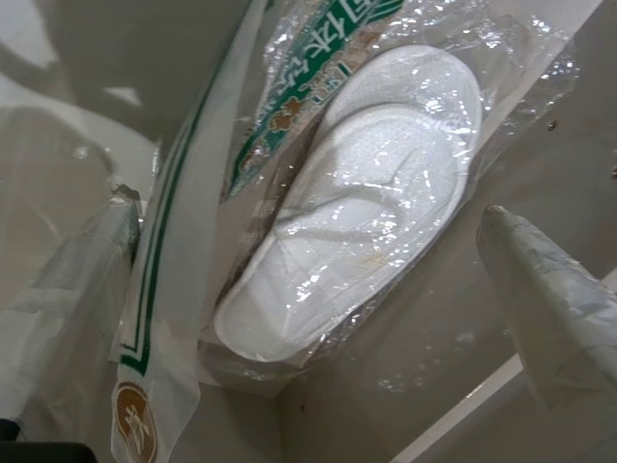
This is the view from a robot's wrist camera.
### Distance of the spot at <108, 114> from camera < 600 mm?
Yes

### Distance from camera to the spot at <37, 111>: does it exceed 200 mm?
Yes

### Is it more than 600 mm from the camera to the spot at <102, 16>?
No

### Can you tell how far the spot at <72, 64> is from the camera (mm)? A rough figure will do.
~274 mm

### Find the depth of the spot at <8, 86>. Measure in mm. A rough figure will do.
~270 mm

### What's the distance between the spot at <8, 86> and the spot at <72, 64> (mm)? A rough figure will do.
~39 mm

